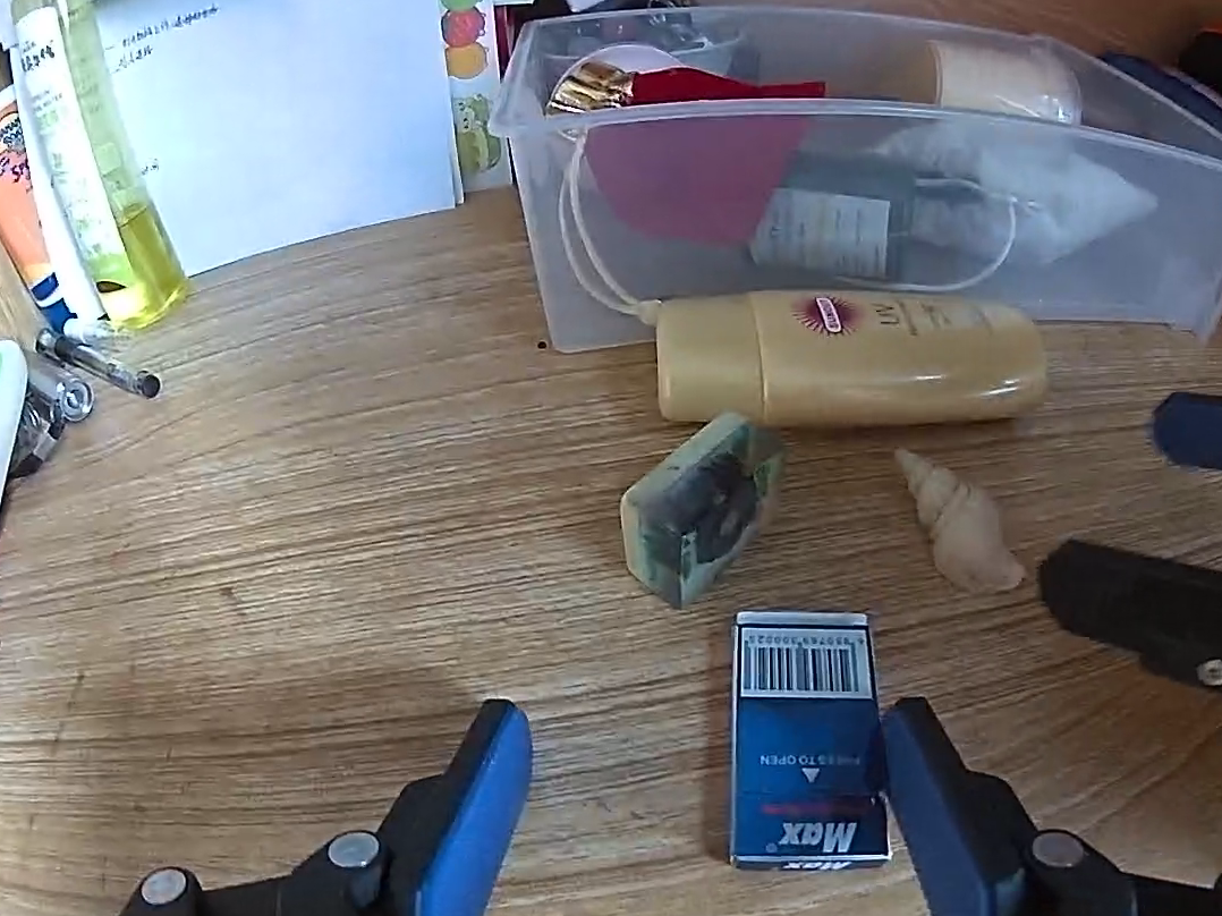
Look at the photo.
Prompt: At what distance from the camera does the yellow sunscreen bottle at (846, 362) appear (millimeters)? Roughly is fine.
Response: 160

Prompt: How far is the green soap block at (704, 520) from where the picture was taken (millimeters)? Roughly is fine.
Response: 134

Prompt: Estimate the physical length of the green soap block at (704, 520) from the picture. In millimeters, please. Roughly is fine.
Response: 42

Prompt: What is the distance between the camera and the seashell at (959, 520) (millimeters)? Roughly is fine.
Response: 156

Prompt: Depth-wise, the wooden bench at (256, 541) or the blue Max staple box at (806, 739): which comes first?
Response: blue Max staple box

